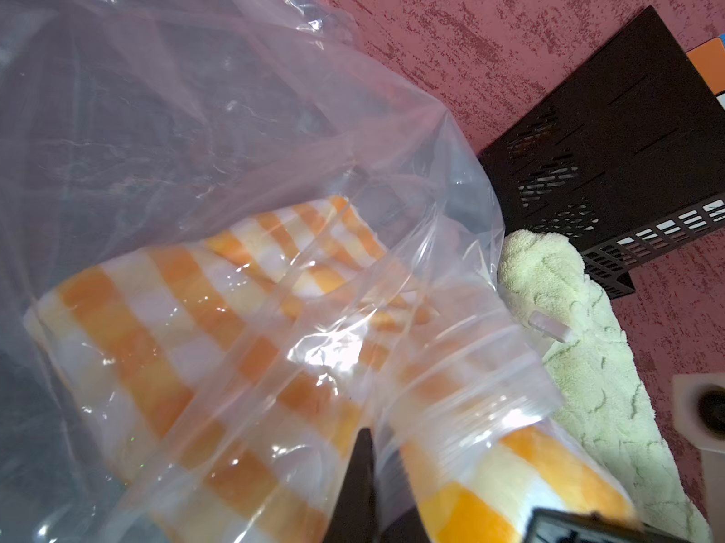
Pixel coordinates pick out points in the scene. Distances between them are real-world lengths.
How far is pixel (58, 212) from pixel (640, 322)? Roughly is fine.
Answer: 91 centimetres.
Say how far pixel (685, 390) is from pixel (643, 257). Roughly is fine.
Answer: 37 centimetres.
Of pixel (58, 212) and pixel (541, 160), which has the smaller depth?
Answer: Pixel (58, 212).
